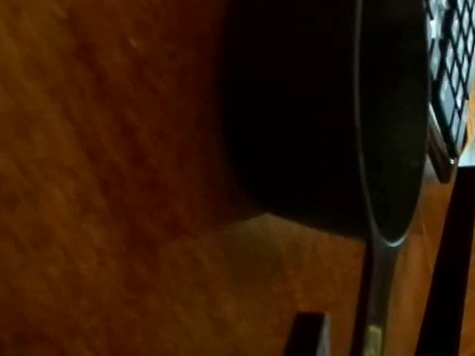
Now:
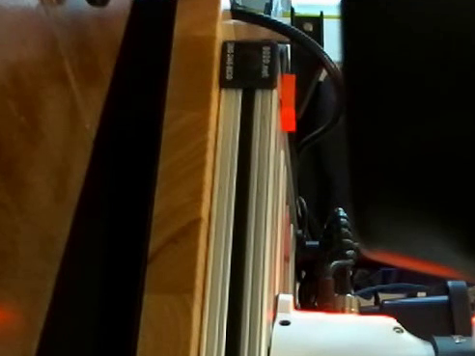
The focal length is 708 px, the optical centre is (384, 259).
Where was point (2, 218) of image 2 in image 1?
[391, 328]
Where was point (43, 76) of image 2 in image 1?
[413, 233]
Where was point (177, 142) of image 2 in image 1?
out of view
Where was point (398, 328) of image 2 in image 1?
out of view
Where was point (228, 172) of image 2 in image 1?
out of view
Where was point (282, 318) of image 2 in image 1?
out of view
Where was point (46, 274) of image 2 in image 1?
out of view
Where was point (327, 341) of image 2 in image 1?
out of view
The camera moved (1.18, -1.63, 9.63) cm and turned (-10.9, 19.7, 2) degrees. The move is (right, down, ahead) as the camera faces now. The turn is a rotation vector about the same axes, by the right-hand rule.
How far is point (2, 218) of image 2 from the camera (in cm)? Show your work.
Same point in image 1: (391, 328)
Lens distortion: small
Corrected for the turn = (391, 328) rotated by (10.9, -19.7, -2) degrees = (138, 196)
Shift in x = 138 - 2 = 136 px
Pixels from centre = 138 - 384 = -246 px
Depth = (focal length · move right - pixels from centre · move ahead) / shift = (708 · 1.18 - (-246) · 9.63) / 136 = (835.44 - (-2368.98)) / 136 = 3204.42 / 136 = 23.6 cm
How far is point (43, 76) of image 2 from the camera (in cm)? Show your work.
Same point in image 1: (413, 233)
Lens distortion: small
Corrected for the turn = (413, 233) rotated by (10.9, -19.7, -2) degrees = (156, 93)
Shift in x = 156 - 43 = 113 px
Pixels from centre = 156 - 384 = -228 px
Depth = (focal length · move right - pixels from centre · move ahead) / shift = (708 · 1.18 - (-228) · 9.63) / 113 = (835.44 - (-2195.64)) / 113 = 3031.08 / 113 = 26.8 cm
